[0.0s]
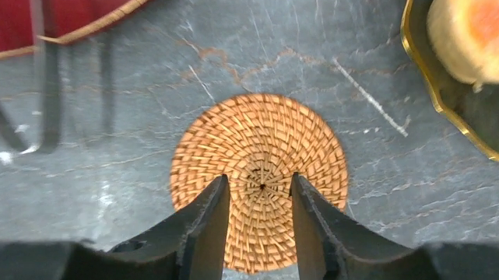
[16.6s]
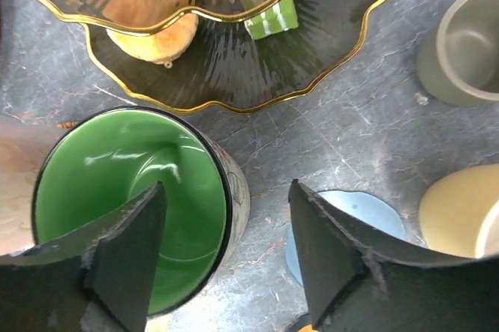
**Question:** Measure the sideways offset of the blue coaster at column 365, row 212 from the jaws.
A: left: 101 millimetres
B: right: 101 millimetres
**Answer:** B

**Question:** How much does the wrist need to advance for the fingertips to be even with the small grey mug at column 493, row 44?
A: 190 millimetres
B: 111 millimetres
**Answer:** B

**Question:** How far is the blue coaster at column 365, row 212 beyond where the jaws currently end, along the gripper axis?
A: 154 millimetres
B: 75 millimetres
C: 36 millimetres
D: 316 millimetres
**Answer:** C

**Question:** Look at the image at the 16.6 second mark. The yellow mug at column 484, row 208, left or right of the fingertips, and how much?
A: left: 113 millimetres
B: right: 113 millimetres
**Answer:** B

